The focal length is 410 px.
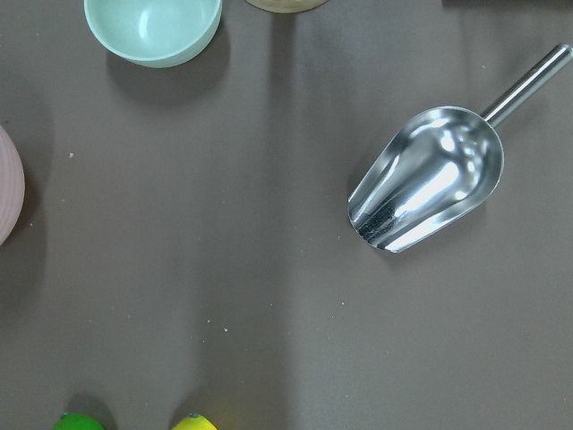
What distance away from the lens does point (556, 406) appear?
37.7cm

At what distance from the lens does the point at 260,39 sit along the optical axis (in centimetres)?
43.7

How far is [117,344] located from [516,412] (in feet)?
1.264

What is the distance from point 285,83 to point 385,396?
324 mm

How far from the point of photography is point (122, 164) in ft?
1.424

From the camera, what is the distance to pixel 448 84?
1.366 ft

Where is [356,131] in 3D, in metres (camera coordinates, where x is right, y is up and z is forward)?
(0.070, 0.083, 0.419)

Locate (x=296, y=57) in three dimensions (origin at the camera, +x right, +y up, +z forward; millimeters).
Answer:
(10, 163, 432)

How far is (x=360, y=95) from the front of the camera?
42.2 cm

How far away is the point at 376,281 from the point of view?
0.401 metres

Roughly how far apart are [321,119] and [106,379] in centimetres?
33.9

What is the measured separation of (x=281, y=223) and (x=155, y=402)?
215 millimetres

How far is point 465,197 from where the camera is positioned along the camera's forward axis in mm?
378

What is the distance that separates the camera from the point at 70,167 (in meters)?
0.438

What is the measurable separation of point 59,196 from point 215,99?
0.193 metres

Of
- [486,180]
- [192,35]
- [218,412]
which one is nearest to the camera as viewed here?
[486,180]

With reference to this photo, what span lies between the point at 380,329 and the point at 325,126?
0.207 meters

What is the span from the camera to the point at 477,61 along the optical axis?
0.417 m

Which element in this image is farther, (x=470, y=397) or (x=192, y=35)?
(x=192, y=35)

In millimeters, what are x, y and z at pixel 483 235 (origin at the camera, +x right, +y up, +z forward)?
(189, -21, 398)

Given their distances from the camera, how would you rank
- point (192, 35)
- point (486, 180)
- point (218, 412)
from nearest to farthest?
point (486, 180), point (218, 412), point (192, 35)

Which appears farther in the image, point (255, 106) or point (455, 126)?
point (255, 106)

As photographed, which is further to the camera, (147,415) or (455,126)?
(147,415)
